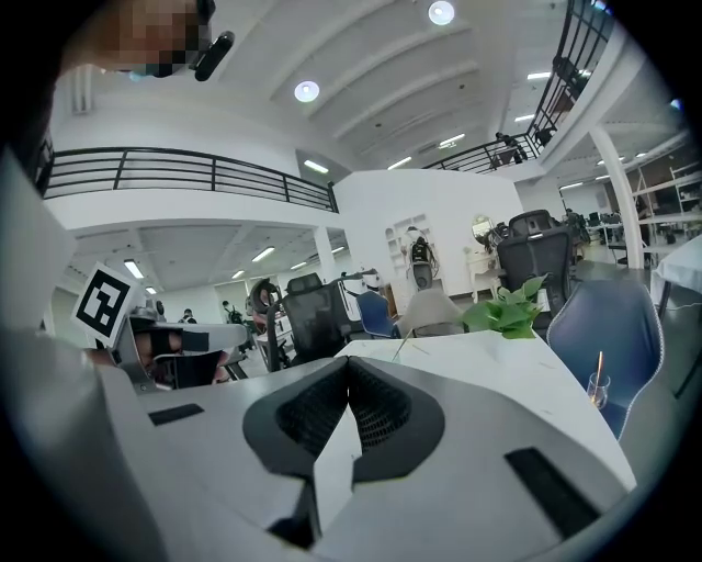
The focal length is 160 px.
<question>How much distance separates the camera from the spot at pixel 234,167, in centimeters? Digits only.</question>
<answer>231.2</answer>
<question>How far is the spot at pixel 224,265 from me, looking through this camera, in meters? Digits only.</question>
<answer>4.311</answer>
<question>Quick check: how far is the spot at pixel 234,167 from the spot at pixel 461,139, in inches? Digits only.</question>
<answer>314.5</answer>
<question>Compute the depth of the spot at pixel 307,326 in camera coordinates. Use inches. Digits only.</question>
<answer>57.1</answer>
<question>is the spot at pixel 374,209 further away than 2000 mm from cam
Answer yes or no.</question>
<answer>Yes</answer>
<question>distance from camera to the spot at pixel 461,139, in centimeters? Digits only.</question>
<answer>486.0</answer>
